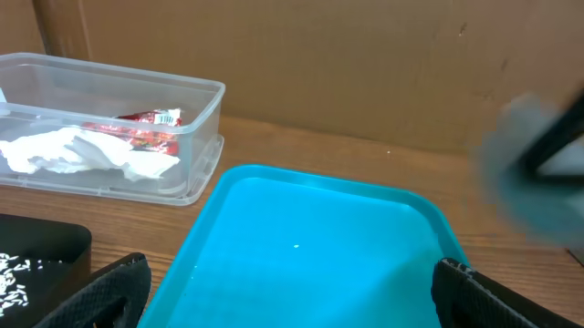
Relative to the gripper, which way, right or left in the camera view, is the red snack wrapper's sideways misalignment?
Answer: Left
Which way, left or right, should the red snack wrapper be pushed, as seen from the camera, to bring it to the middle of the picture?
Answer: Right
